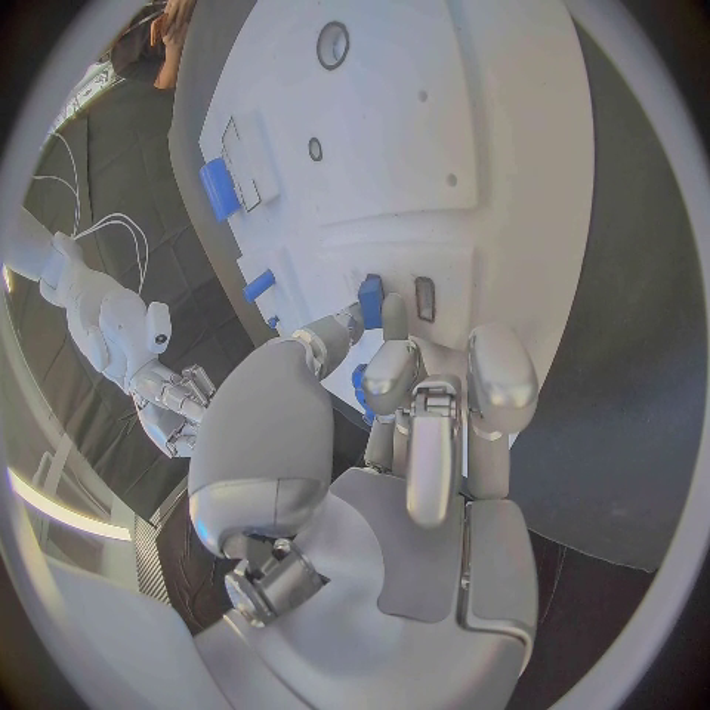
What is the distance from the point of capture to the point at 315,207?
0.410 ft

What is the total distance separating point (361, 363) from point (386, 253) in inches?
4.82

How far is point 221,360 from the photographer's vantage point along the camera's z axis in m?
1.060

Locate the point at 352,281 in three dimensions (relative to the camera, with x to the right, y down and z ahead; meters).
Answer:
(-0.004, -0.045, 0.144)

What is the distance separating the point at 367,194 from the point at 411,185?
0.027 m

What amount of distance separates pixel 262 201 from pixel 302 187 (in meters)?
0.044

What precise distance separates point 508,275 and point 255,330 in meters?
0.599

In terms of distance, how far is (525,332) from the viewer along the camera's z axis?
0.083 metres

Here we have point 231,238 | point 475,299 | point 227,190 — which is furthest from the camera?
point 231,238

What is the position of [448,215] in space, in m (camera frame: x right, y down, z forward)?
(0.044, -0.055, 0.081)

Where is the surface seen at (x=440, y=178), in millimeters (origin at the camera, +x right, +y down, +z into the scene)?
(35, -62, 69)

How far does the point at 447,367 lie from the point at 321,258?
0.401ft

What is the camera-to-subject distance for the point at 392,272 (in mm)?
115

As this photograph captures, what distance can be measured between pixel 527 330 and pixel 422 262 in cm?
6.4

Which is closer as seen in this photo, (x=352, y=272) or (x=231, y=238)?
(x=352, y=272)

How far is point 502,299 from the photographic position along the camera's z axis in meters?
0.085

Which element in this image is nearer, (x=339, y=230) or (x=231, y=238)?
(x=339, y=230)

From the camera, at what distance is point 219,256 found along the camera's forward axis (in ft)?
1.342

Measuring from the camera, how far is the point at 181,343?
79.5cm

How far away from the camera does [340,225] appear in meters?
0.128

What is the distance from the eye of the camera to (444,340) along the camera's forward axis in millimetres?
118

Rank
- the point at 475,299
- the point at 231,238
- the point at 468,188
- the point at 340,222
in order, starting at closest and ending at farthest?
1. the point at 468,188
2. the point at 475,299
3. the point at 340,222
4. the point at 231,238

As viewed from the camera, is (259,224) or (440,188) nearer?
(440,188)
